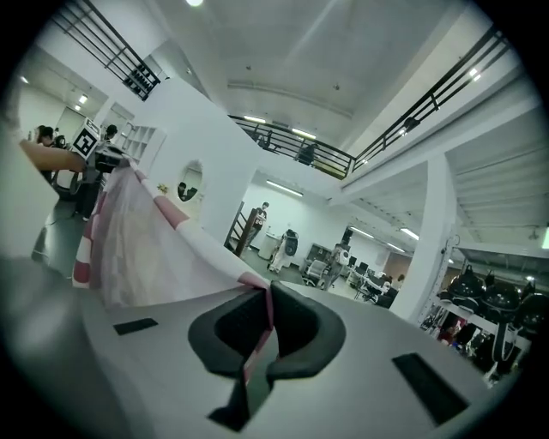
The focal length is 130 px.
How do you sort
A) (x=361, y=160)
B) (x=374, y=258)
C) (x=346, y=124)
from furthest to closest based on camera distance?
(x=374, y=258)
(x=346, y=124)
(x=361, y=160)

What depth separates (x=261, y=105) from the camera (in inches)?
204.79

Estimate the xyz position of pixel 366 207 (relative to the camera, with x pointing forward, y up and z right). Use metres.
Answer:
(3.103, 0.258, 2.583)

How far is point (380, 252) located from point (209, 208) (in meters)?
7.135

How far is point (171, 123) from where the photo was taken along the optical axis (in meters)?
1.627

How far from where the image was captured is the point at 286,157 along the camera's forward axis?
124.11 inches

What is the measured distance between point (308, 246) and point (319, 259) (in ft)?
2.049

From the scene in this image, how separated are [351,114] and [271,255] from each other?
5990 millimetres

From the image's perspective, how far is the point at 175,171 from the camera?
65.83 inches

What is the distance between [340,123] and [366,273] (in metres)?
6.519

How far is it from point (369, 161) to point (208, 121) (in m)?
2.760

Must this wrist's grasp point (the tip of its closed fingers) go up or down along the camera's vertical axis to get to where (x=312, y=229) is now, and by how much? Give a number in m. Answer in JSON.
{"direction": "down", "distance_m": 0.397}

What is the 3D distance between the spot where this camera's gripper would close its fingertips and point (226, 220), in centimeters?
171.9

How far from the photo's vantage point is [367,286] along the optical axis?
4377mm

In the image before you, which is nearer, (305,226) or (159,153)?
(159,153)

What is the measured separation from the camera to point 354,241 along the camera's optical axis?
17.105 ft

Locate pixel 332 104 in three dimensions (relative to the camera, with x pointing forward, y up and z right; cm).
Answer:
(371.2, 421.1, 225.1)

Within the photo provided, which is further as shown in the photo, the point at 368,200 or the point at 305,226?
the point at 305,226

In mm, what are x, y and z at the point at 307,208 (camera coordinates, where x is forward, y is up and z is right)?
(4440, 270, 1229)

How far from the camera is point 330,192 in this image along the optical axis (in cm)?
349.8

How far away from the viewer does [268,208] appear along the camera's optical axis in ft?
14.462

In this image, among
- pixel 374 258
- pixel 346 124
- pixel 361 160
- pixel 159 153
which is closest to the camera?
pixel 159 153

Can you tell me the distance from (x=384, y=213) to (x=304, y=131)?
17.893 ft

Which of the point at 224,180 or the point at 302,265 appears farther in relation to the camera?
the point at 302,265

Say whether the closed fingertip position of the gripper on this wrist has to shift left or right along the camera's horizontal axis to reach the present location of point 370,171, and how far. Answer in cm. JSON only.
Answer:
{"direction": "right", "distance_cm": 172.6}

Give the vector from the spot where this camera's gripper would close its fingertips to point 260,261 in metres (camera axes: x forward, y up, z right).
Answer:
(3.737, -1.310, -0.356)

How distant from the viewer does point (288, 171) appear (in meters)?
3.611
